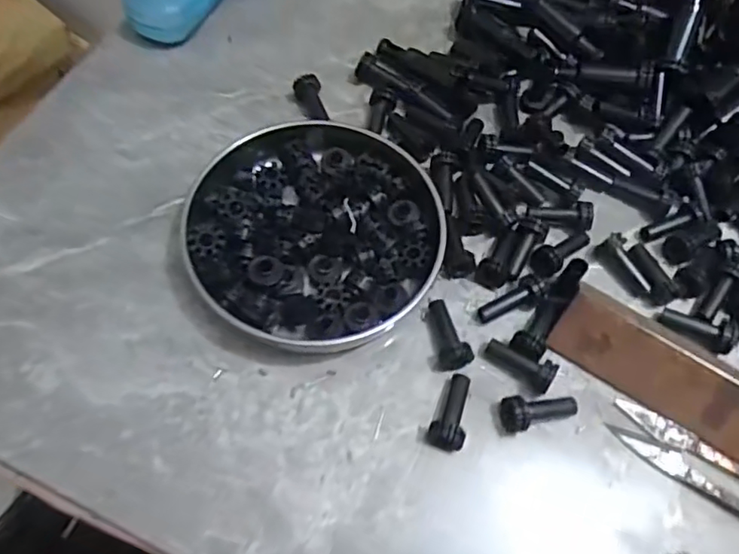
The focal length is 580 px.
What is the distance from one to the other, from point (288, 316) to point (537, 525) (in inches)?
6.41

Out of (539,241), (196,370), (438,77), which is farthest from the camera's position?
(438,77)

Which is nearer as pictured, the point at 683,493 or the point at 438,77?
the point at 683,493

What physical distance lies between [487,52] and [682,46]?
12.8 cm

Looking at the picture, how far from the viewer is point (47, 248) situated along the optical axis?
32.8cm

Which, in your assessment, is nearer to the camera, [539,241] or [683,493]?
[683,493]

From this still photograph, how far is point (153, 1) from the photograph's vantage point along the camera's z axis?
39.5 centimetres

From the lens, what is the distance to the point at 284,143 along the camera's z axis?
35.6cm

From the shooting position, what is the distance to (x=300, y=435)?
0.949ft

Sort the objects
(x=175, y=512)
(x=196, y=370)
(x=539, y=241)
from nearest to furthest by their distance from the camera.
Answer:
(x=175, y=512) < (x=196, y=370) < (x=539, y=241)

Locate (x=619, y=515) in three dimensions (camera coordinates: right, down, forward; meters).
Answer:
(0.122, 0.116, 0.281)

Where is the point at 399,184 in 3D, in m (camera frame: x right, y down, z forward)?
(0.018, -0.054, 0.338)

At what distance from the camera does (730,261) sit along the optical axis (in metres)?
0.33

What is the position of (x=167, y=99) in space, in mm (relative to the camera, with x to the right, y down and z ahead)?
(-131, -115, 374)

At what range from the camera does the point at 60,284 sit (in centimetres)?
31.7

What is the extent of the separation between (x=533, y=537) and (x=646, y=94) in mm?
287

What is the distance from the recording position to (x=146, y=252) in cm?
33.0

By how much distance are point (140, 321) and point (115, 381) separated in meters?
0.03

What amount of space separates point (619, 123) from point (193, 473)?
1.098 ft

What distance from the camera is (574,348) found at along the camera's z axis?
31.1 cm

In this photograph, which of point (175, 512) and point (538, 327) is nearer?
point (175, 512)

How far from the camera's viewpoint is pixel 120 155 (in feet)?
1.15

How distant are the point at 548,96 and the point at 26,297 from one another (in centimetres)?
34.7
